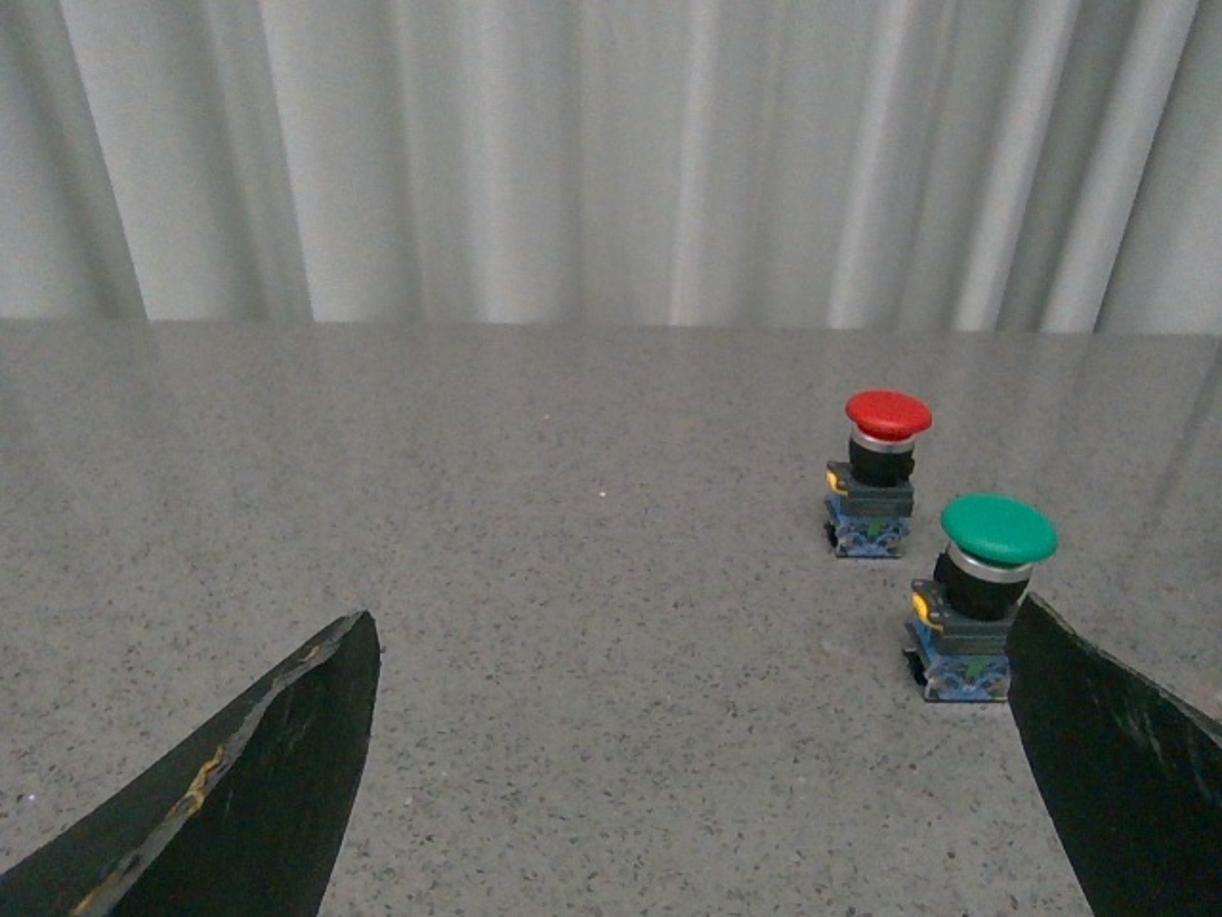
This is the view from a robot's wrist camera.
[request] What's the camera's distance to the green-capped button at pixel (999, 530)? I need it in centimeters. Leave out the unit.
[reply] 26.6
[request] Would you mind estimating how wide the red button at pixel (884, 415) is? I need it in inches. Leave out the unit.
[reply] 1.4
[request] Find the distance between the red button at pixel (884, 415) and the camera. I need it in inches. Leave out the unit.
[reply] 13.5
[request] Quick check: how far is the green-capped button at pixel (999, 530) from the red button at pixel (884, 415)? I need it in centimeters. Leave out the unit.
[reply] 9.1
